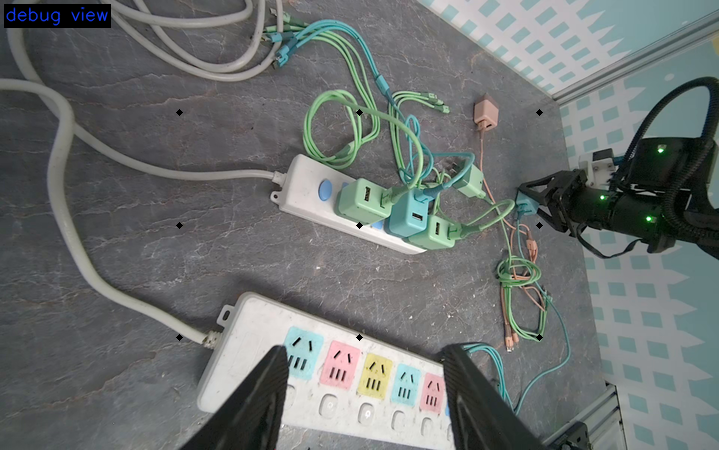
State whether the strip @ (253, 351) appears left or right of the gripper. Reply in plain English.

Compared with the jaws, the strip @ (253, 351) is off to the left.

